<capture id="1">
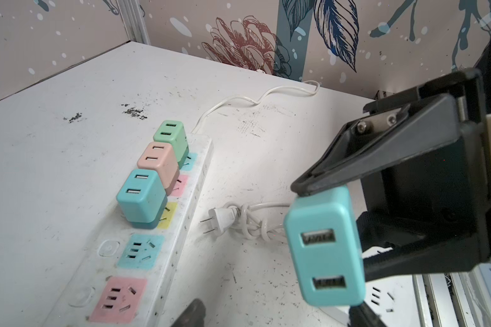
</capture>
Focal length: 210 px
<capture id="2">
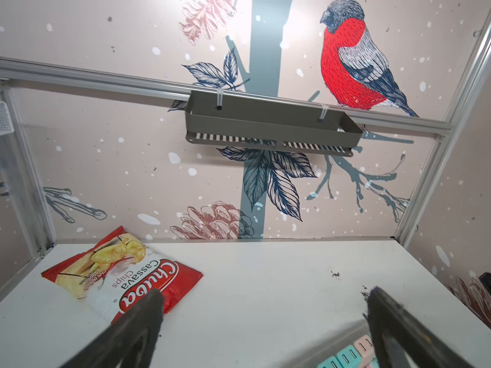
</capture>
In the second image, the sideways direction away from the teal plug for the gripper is left.
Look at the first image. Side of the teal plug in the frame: right.
